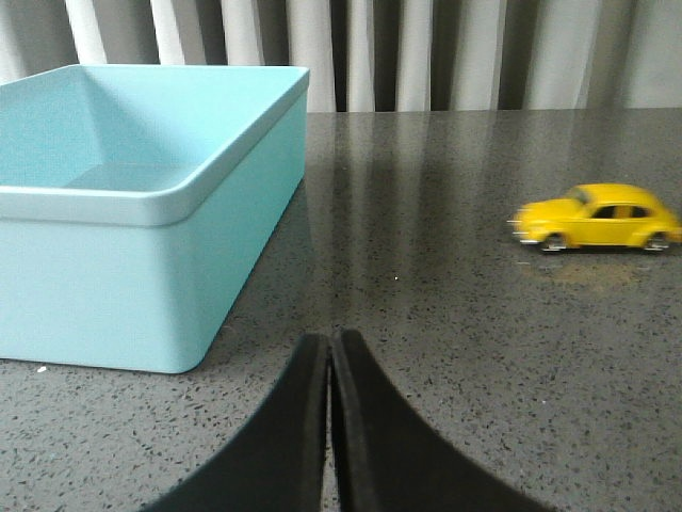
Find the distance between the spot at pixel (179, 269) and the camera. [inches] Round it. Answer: 10 inches or so.
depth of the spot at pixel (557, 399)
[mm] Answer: About 249 millimetres from the camera.
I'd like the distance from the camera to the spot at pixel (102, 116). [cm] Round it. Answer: About 53 centimetres.
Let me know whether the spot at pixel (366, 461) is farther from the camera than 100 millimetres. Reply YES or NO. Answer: NO
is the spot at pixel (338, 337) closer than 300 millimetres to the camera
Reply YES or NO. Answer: YES
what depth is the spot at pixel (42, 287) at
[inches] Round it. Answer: Around 10 inches.
